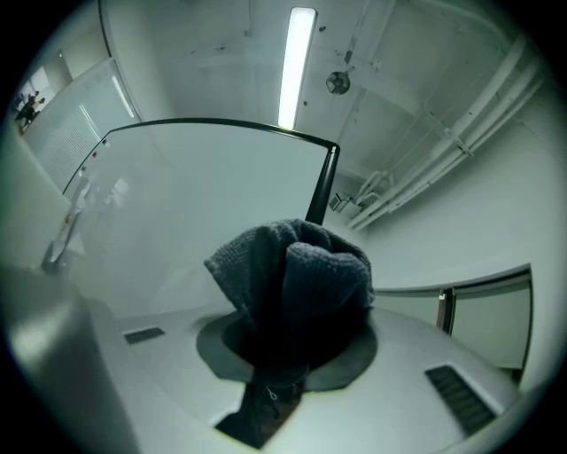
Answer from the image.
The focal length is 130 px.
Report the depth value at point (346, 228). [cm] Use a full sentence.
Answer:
Relative to the camera, point (346, 228) sits at a depth of 243.0 cm.
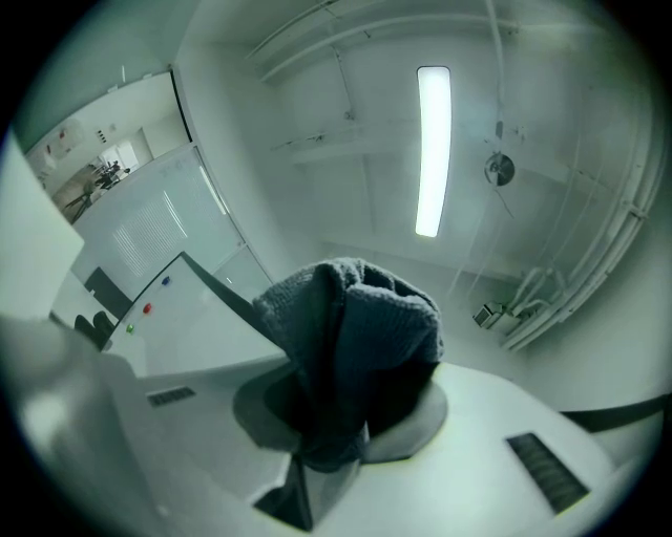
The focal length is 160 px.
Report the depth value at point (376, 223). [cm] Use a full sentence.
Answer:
Relative to the camera, point (376, 223) sits at a depth of 231.7 cm.
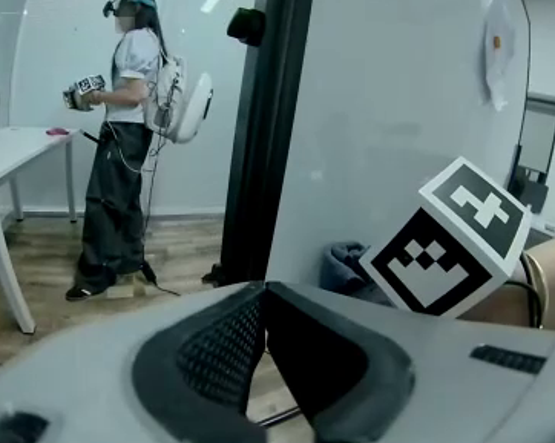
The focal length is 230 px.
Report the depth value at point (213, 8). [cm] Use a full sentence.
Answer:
Relative to the camera, point (213, 8) sits at a depth of 140.3 cm.
